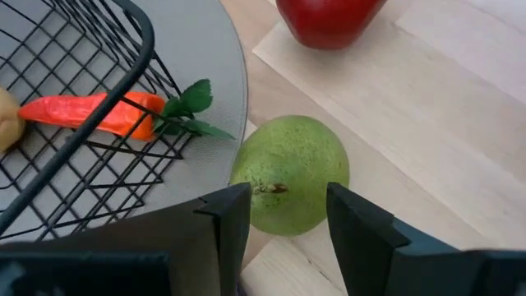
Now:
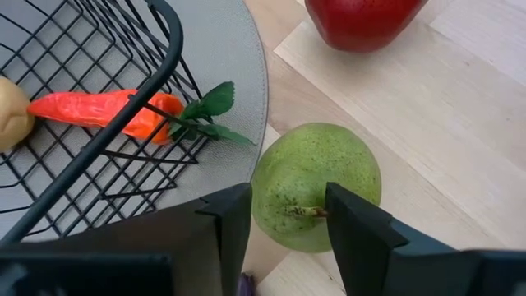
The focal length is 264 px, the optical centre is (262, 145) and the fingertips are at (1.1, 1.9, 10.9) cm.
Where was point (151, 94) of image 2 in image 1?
[128, 88]
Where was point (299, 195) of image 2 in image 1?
[264, 175]
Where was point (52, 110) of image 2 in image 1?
[41, 113]
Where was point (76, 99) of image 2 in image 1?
[64, 101]
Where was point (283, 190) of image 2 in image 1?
[251, 172]
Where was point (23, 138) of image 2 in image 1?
[14, 141]
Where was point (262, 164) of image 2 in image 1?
[237, 153]
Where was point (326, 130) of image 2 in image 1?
[297, 121]
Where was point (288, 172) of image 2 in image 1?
[258, 157]
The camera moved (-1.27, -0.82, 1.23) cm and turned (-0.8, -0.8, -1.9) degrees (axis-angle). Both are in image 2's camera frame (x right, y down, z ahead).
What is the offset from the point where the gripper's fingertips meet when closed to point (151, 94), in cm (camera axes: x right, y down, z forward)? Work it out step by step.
Match in image 1: (128, 88)
Lens distortion: small
Corrected for the turn = (128, 88) rotated by (0.8, 0.8, 1.9) degrees = (134, 80)
Disparity in x = 134 - 151 = -17 px
Pixels from centre = 134 - 262 = -128 px
Depth = (focal length * move right - pixels from centre * move ahead) / disparity = (264 * (-1.27) - (-128) * 1.23) / (-17) = (-335.28 - (-157.44)) / (-17) = -177.84 / (-17) = 10.5 cm
Right of the camera = (x - centre x) * depth / focal length = (151 - 262) * 10.5 / 264 = -4.4 cm
Down from the camera = (y - centre y) * depth / focal length = (94 - 145) * 10.5 / 264 = -2.0 cm
From the fingertips = (right, down, depth) - fingertips = (-4.4, -2.0, 10.5) - (1.1, 1.9, 10.9) = (-5.5, -3.9, -0.4) cm
Between the fingers? no
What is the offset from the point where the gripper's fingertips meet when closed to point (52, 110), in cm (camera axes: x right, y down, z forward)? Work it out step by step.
Match in image 1: (41, 113)
Lens distortion: small
Corrected for the turn = (41, 113) rotated by (0.8, 0.8, 1.9) degrees = (48, 102)
Disparity in y = 102 - 110 = -8 px, too small to triangulate
Depth ~ 21.5 cm
Right of the camera ~ -17.5 cm
Down from the camera ~ -2.9 cm
From the fingertips = (right, down, depth) - fingertips = (-17.5, -2.9, 21.5) - (1.1, 1.9, 10.9) = (-18.6, -4.8, 10.6) cm
Between the fingers? no
